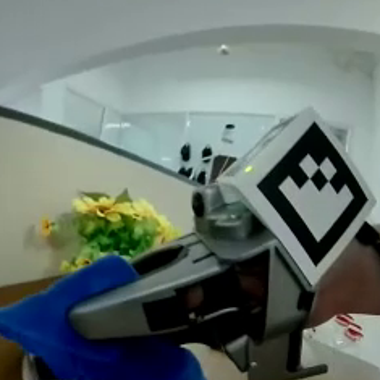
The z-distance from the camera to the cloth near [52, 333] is 12.4 centimeters.
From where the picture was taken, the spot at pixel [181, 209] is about 88.4 centimeters away.
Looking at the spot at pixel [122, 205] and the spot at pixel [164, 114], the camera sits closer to the spot at pixel [122, 205].
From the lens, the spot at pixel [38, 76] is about 252.2 centimeters away.
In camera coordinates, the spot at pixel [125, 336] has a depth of 13.6 centimeters.
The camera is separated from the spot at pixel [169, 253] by 19.0 centimeters.
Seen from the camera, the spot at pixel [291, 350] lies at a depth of 14.8 centimeters.
